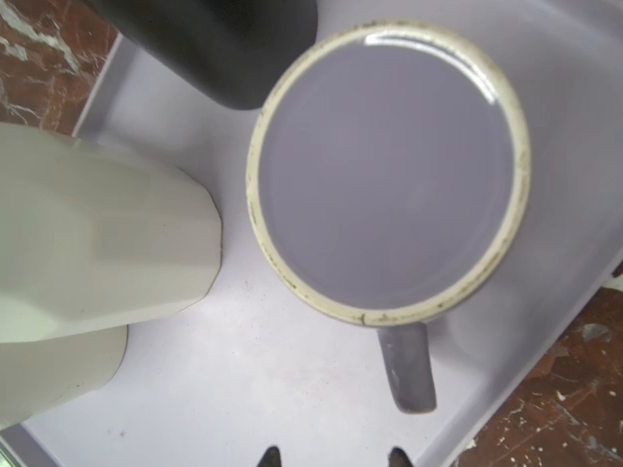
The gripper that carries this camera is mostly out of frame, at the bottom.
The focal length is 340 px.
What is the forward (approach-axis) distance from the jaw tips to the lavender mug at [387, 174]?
approx. 0.027 metres
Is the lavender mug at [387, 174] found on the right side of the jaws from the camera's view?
yes
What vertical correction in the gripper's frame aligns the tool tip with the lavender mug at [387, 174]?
0.069 metres up
